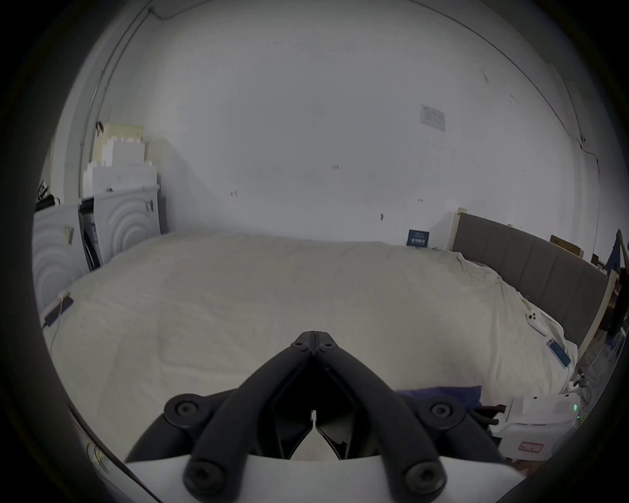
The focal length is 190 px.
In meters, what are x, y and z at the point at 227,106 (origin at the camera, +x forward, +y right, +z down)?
(0.907, -0.594, -0.987)

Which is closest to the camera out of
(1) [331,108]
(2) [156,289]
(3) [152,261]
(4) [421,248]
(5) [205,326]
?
(5) [205,326]

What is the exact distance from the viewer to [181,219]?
1164 mm

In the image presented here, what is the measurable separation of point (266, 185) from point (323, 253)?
23.35 inches

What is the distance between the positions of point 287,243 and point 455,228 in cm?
118.7

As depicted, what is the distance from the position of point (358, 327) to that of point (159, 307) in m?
0.530

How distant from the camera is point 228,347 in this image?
32.1 cm

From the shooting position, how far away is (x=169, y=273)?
53.6 cm

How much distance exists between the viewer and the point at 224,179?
1081 mm

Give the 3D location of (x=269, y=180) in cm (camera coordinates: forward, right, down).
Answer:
(108.8, -28.8, -45.1)

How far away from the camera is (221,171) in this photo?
1.063 m

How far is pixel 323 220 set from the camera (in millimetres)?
1170

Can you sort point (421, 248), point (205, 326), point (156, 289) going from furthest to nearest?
point (421, 248)
point (156, 289)
point (205, 326)

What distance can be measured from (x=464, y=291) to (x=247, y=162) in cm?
134.8

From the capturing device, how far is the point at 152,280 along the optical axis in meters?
0.479

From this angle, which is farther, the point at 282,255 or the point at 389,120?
the point at 389,120

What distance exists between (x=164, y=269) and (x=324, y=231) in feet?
3.009

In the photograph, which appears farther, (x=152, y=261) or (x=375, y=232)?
(x=375, y=232)

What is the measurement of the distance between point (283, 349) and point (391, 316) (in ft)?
0.992

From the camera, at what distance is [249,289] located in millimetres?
529

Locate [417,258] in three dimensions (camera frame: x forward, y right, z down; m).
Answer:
(0.924, 0.565, 0.035)

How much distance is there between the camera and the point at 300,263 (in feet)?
2.469

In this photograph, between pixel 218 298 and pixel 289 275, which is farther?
pixel 289 275
